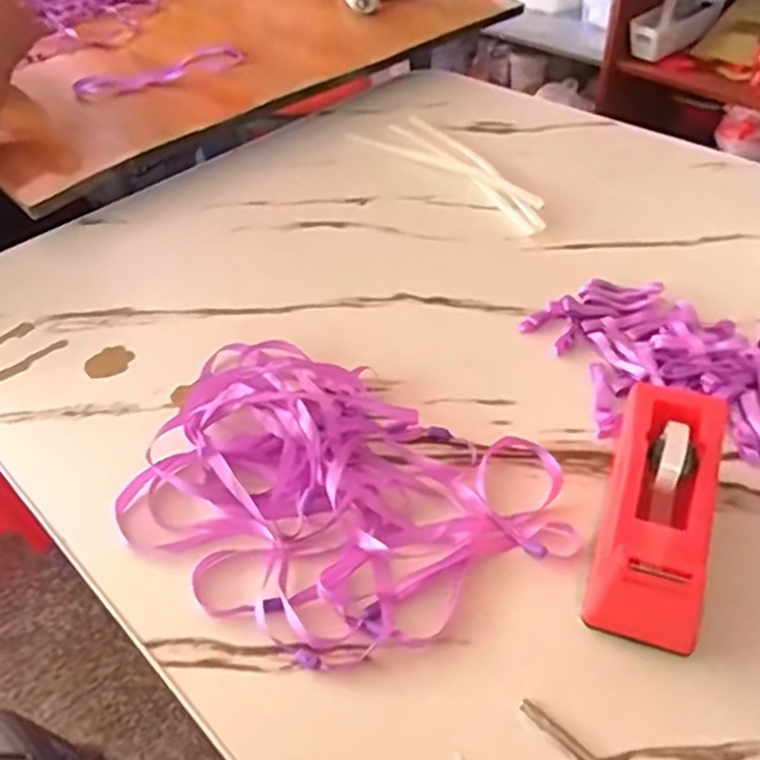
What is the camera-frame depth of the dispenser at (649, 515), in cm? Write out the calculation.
Edge pixels: (688, 390), (635, 641)
Real size across the line of sight ≈ 15.5 cm
Size in pixels = √((688 - 635)² + (641 - 390)²) = 257 px
Focal length ≈ 690 px
Distance from the camera = focal length × real size / size in pixels = 690 × 15.5 / 257 = 41.6 cm
